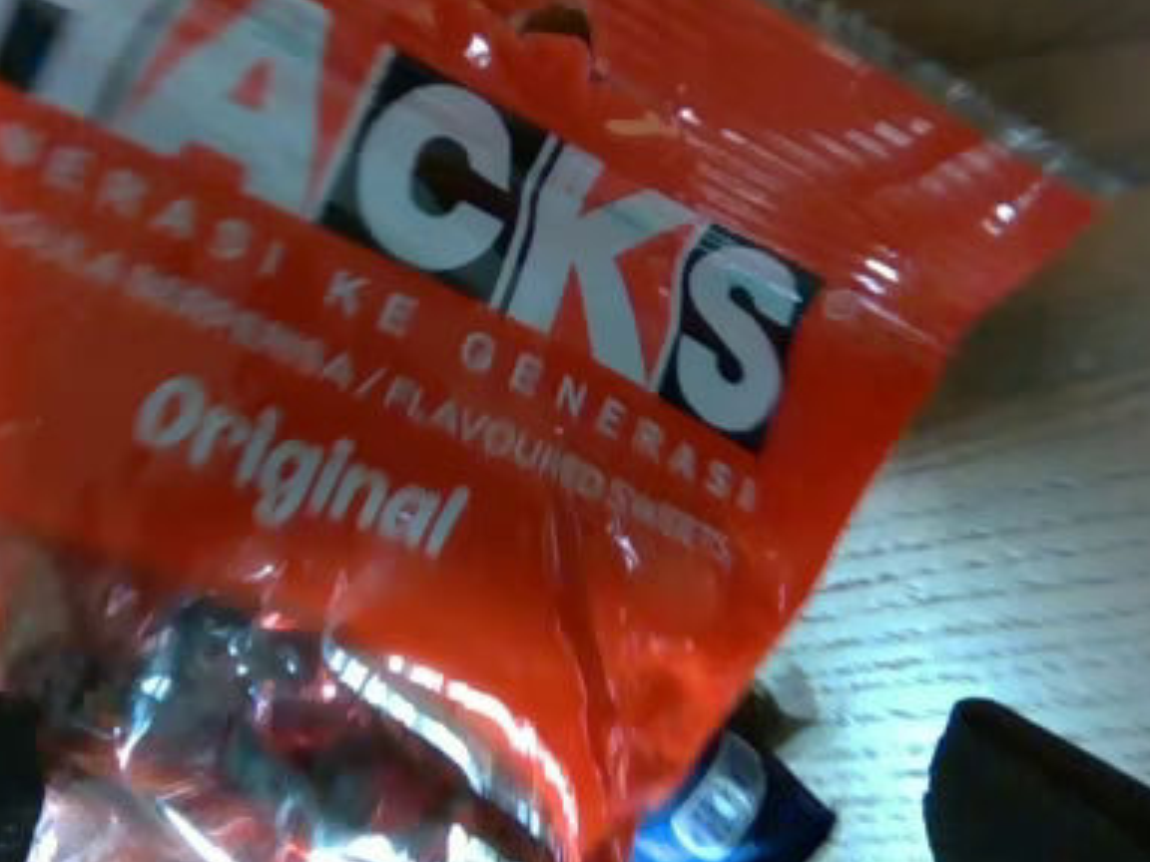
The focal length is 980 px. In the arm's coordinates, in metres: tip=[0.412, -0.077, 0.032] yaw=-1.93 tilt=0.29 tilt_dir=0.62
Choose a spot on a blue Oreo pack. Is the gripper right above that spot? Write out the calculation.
Blue Oreo pack: pixel (729, 839)
Spot straight below the gripper: (464, 749)
Gap right in the image ≈ 0.027 m
Gap up in the image ≈ -0.026 m
Image right, in the arm's axes = (cos(yaw), sin(yaw)) = (cos(-1.93), sin(-1.93)) = (-0.352, -0.936)
Image up, in the arm's axes = (-sin(yaw), cos(yaw)) = (0.936, -0.352)
Move = gap right × image right + gap up × image up = 0.027 × (-0.352, -0.936) + (-0.026) × (0.936, -0.352) = (-0.034, -0.016) m
Target = tip + move = (0.412, -0.077) + (-0.034, -0.016) = (0.378, -0.093) m
Length of the move = √((-0.034)² + (-0.016)²) = 0.038 m
Lined up (within 0.02 m)? 0.038 ≥ 0.02, so no
